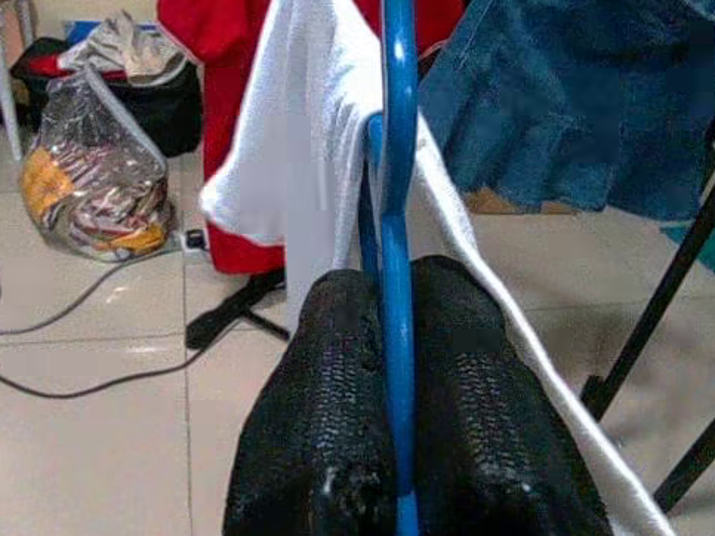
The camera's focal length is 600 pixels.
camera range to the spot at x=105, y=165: 1160 mm
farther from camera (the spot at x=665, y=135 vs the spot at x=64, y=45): the spot at x=64, y=45
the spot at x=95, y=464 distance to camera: 869 mm
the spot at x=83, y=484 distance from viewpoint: 846 mm
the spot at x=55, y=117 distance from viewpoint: 1223 mm
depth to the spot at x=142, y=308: 1079 mm
